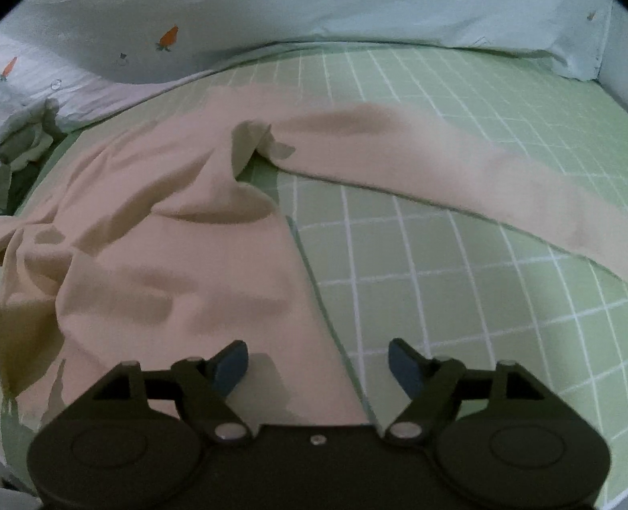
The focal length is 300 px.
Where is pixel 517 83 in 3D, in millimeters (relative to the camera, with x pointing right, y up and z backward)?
(296, 257, -308)

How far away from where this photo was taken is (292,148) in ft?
0.835

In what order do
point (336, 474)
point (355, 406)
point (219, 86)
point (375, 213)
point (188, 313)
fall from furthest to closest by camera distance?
point (219, 86)
point (375, 213)
point (188, 313)
point (355, 406)
point (336, 474)

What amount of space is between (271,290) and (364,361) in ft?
0.218

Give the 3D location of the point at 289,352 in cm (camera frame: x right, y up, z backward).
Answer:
(-1.3, -5.1, -15.1)

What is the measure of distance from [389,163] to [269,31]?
0.355m

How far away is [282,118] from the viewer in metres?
0.278

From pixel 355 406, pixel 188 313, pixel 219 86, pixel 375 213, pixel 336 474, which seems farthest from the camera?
pixel 219 86

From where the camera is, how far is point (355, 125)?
0.265 meters

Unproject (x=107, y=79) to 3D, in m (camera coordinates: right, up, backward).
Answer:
(-0.405, 0.351, -0.402)

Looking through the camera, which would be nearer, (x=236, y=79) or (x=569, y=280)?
(x=569, y=280)

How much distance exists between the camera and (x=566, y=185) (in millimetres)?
193

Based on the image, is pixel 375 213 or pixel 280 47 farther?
pixel 280 47

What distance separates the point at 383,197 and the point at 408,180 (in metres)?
0.028

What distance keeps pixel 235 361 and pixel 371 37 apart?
511 millimetres

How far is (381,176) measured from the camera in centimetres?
22.0

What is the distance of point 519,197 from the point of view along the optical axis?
0.628ft

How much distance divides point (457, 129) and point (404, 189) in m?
0.112

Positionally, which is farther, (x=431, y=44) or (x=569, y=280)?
(x=431, y=44)

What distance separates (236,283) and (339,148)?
148 mm

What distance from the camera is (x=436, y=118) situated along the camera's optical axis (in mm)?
261

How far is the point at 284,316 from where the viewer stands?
0.533ft

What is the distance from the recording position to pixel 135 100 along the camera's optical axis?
43.6cm
